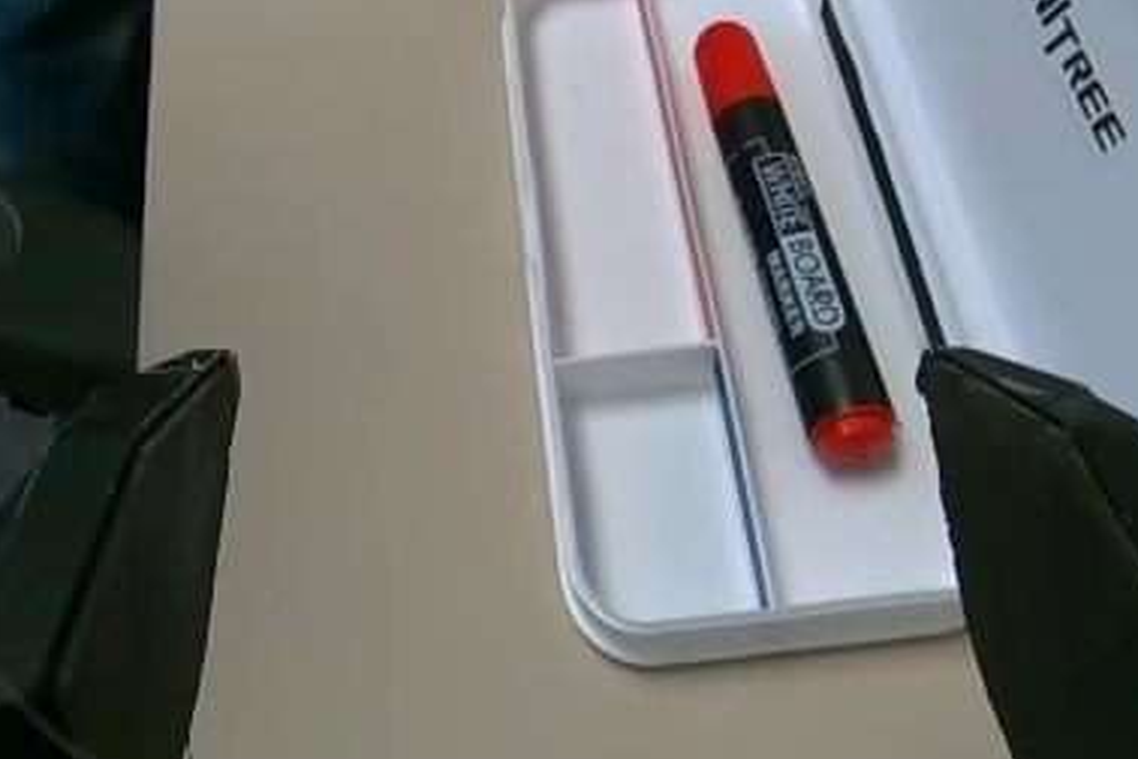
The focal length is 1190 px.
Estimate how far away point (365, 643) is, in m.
0.235
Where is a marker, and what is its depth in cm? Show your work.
Location: (802, 281)
Edges: (757, 256), (825, 233)
Apparent size = sqrt((825 - 757)^2 + (256 - 233)^2) = 72 px
True size ≈ 1.6 cm
Depth = focal length * true size / apparent size = 1190 * 1.6 / 72 = 26.4 cm
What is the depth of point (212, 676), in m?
0.234
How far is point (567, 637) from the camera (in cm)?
23.2
